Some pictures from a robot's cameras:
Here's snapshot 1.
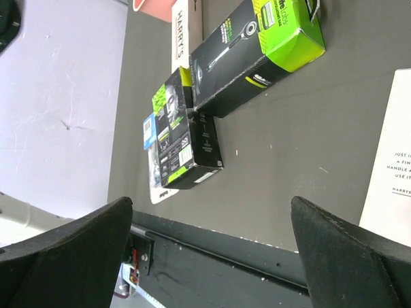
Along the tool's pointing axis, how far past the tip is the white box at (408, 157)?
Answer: Along where the gripper points, the separation between its tips and the white box at (408, 157) is 4.9 cm.
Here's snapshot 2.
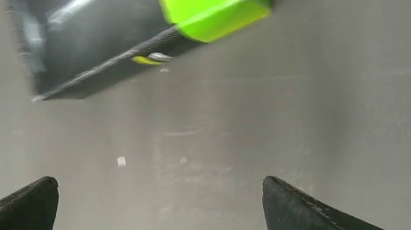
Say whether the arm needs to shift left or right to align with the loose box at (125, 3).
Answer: For alignment with the loose box at (125, 3), the direction of travel is left.
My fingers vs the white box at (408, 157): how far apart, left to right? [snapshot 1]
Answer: I need to move sideways to line up with the white box at (408, 157), and the move is 14.4 cm right.
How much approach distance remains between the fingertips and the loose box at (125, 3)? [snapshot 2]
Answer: The gripper's remaining advance to be level with the loose box at (125, 3) is 12.5 cm.
